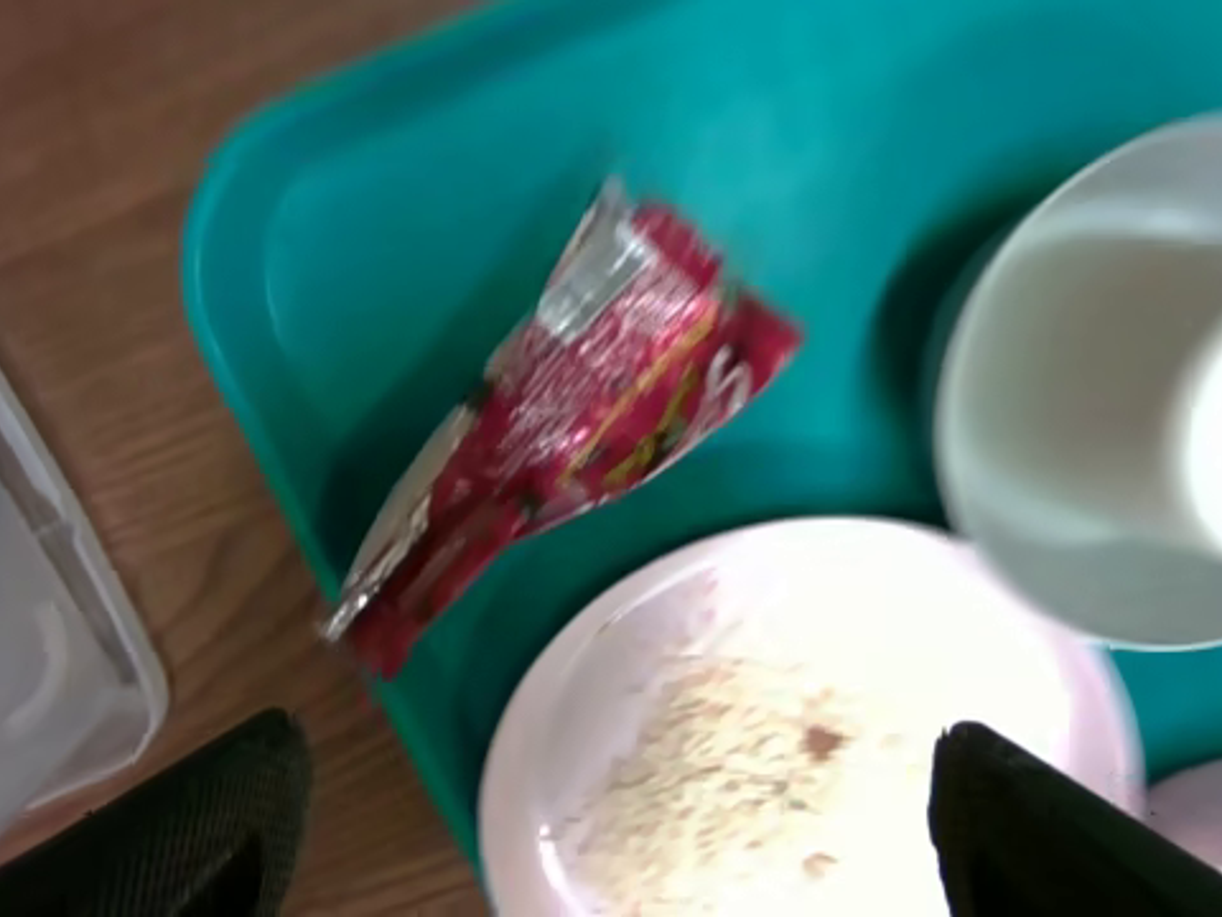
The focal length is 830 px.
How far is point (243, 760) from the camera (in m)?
0.08
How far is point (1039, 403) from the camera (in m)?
0.18
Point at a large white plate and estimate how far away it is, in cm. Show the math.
Location: (828, 635)
Edges: (502, 717), (1129, 717)
Span in the image = 1129 - 502 = 627 px
True span ≈ 17.8 cm
Depth = focal length · true span / span in the image = 830 · 17.8 / 627 = 23.6 cm
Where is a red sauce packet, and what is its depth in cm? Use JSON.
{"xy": [568, 406], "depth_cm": 20.5}
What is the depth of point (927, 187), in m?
0.22
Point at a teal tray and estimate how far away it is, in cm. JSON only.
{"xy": [828, 128], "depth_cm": 21.4}
